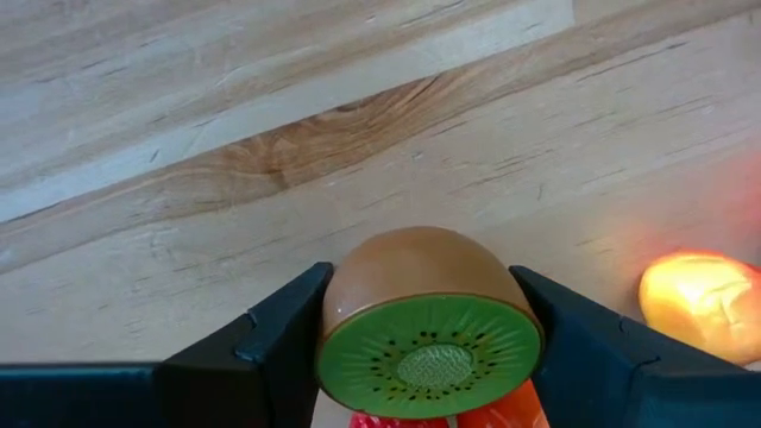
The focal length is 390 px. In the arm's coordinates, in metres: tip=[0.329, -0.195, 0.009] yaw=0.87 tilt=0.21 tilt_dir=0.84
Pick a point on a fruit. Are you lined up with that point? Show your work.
Fruit: pixel (432, 346)
Going straight down, the gripper lands at: (418, 284)
Gap right in the image ≈ -0.007 m (measured in the arm's xy plane; from this camera angle, the point appears right of the landing spot)
Gap up in the image ≈ 0.005 m (measured in the arm's xy plane; from this camera angle, the point appears below the landing spot)
Image right, in the arm's axes = (cos(yaw), sin(yaw)) = (cos(0.87), sin(0.87)) = (0.645, 0.764)
Image up, in the arm's axes = (-sin(yaw), cos(yaw)) = (-0.764, 0.645)
Move = gap right × image right + gap up × image up = -0.007 × (0.645, 0.764) + 0.005 × (-0.764, 0.645) = (-0.008, -0.002) m
Target = tip + move = (0.329, -0.195) + (-0.008, -0.002) = (0.321, -0.197) m
Distance to move = √((-0.008)² + (-0.002)²) = 0.008 m
Lined up (within 0.02 m)? 0.008 < 0.02, so yes
